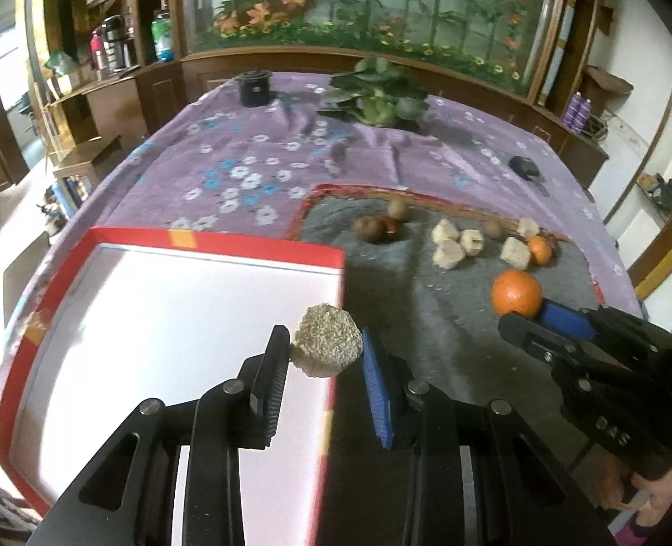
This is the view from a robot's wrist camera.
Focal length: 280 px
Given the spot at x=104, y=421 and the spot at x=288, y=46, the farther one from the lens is the spot at x=288, y=46.
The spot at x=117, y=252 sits 215 millimeters from the camera.
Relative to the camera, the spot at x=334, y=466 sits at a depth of 140 millimeters.
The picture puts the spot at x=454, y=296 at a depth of 227 millimeters.
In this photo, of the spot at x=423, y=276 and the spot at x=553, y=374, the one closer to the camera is the spot at x=553, y=374.
